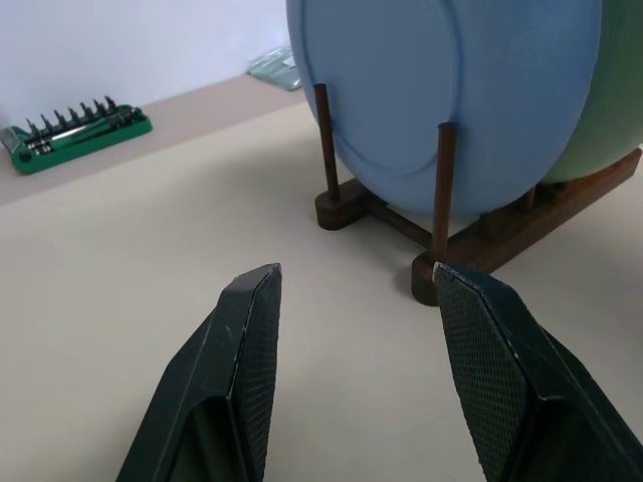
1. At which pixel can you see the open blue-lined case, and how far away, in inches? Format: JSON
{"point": null, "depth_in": null}
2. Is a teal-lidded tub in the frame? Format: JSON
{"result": false}
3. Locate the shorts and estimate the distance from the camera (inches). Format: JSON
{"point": null, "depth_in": null}
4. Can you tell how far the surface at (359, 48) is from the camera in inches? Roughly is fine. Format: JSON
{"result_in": 8}
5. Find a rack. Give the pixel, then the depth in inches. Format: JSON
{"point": [482, 236], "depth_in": 9}
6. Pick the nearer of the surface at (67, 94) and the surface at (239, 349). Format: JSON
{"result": "surface at (239, 349)"}
